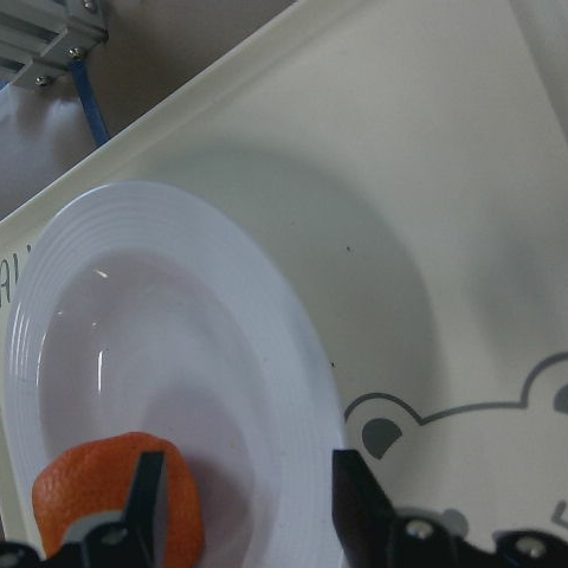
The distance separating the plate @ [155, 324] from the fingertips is 0.123 metres.
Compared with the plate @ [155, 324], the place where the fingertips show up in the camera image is lower.
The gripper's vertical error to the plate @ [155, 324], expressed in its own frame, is 0.025 metres up.
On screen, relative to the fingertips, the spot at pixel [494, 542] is lower.
